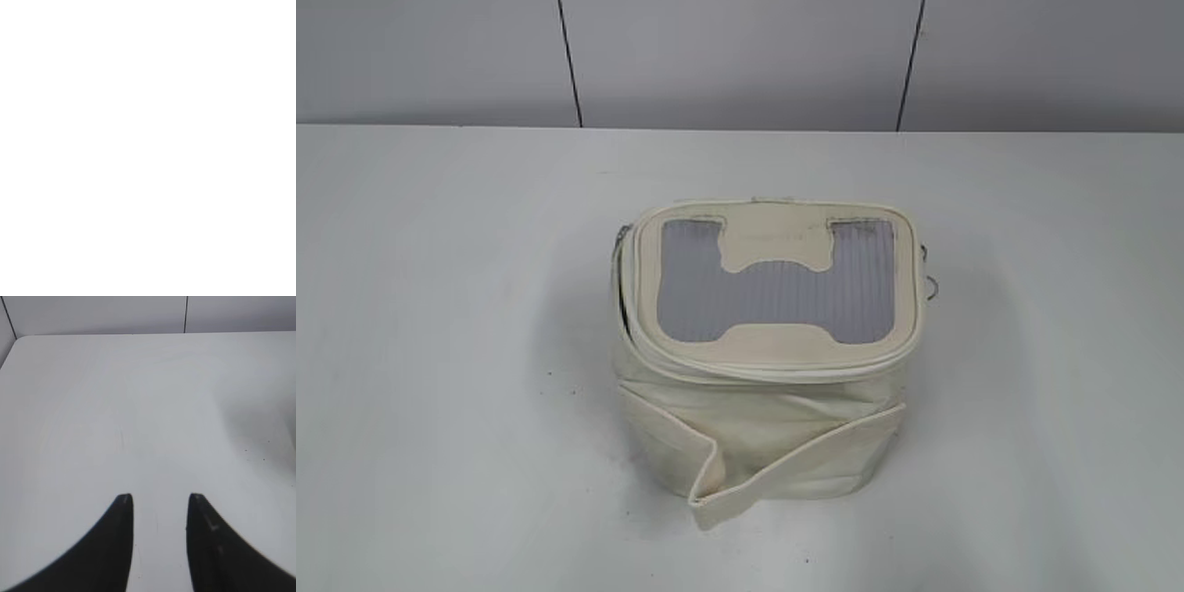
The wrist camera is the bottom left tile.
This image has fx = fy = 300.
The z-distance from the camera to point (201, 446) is 46.5 centimetres.
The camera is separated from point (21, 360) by 63.2 centimetres.
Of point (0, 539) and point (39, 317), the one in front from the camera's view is point (0, 539).
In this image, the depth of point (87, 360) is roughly 63.2 centimetres.
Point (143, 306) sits 66.5 centimetres from the camera.
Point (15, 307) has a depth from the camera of 65.1 centimetres.
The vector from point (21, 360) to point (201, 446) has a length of 42.1 centimetres.
